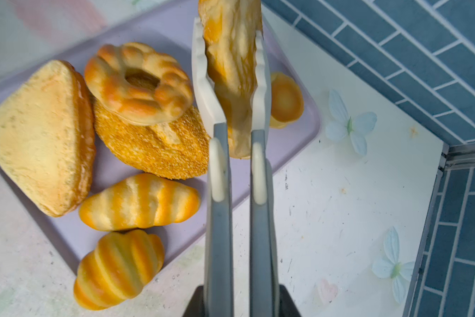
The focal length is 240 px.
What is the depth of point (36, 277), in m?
0.261
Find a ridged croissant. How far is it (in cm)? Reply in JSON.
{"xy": [124, 262], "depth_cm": 24.0}
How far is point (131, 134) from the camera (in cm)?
24.9
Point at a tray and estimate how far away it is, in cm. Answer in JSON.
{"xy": [162, 27], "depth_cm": 32.4}
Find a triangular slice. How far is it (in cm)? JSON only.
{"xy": [40, 136], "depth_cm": 23.3}
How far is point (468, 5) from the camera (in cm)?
28.3
